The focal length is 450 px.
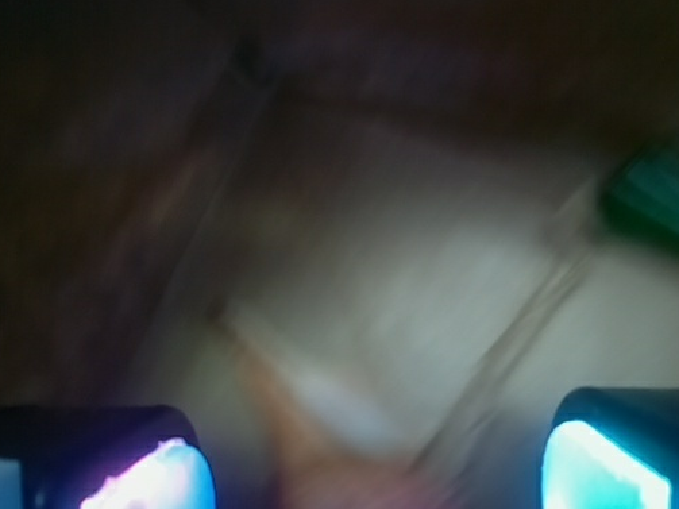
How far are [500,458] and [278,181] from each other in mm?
86

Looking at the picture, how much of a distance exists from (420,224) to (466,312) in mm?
24

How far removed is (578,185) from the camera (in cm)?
10.4

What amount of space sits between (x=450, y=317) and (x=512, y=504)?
0.142 ft

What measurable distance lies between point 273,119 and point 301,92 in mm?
11

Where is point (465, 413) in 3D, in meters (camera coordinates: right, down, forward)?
(0.028, 0.036, 0.098)

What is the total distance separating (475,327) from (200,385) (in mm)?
70

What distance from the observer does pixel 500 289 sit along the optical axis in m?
0.103

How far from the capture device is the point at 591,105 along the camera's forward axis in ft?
0.342

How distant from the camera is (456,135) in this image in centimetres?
11.3

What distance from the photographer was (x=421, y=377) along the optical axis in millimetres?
101

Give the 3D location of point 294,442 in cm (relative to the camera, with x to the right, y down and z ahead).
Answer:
(-1.1, 4.5, 10.4)

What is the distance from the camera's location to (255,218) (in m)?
0.119

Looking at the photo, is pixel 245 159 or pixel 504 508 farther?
pixel 245 159

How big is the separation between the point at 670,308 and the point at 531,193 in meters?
0.041

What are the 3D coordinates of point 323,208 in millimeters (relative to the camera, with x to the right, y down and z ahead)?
(-4, -12, 116)

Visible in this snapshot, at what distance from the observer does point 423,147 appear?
4.48 inches

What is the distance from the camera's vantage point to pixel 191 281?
0.389 feet

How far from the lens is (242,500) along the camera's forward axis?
0.338ft
